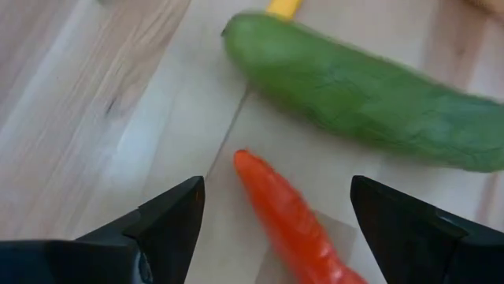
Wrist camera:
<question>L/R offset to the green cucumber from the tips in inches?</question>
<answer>right: 1.6 in</answer>
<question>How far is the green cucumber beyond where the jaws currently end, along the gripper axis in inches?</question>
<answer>0.5 in</answer>
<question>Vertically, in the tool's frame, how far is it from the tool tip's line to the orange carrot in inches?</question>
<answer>down: 0.5 in</answer>
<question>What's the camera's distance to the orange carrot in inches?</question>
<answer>4.4 in</answer>
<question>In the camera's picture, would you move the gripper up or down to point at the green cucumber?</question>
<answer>up</answer>
